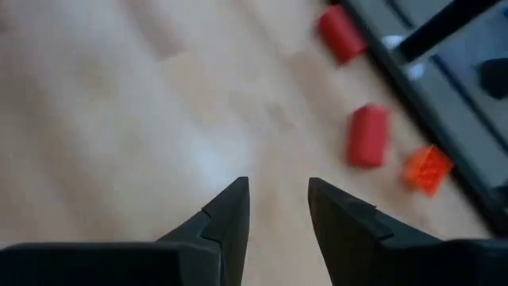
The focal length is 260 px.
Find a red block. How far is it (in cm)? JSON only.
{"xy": [369, 136], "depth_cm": 27.0}
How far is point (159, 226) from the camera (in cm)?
22.8
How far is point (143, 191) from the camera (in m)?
0.23
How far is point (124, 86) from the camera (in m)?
0.25
